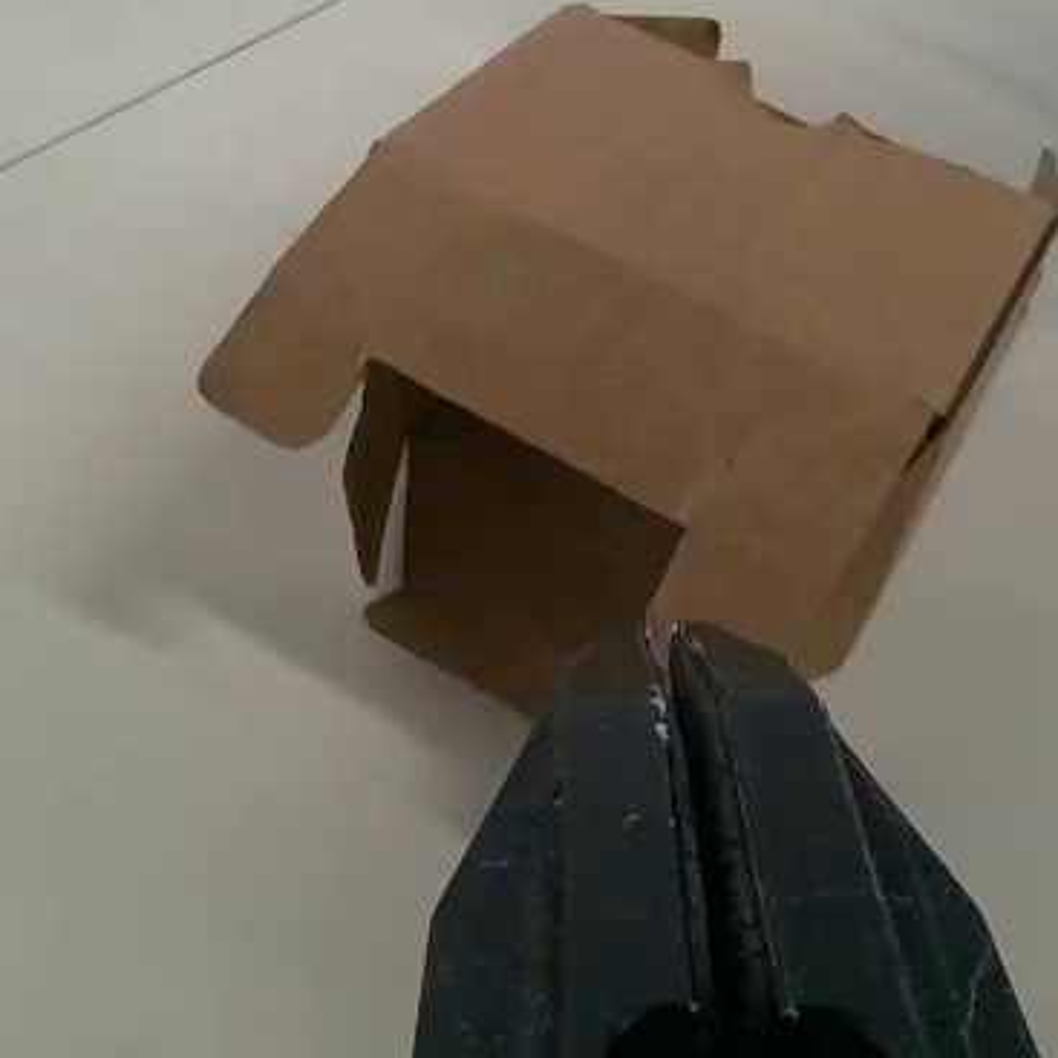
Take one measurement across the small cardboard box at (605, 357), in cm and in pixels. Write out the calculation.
Real size ≈ 12.1 cm
Endpoints: (445, 668), (748, 82)
Apparent size = √((748 - 445)² + (668 - 82)²) = 660 px
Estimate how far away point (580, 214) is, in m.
0.178
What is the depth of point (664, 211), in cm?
18.0
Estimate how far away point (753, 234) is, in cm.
17.8
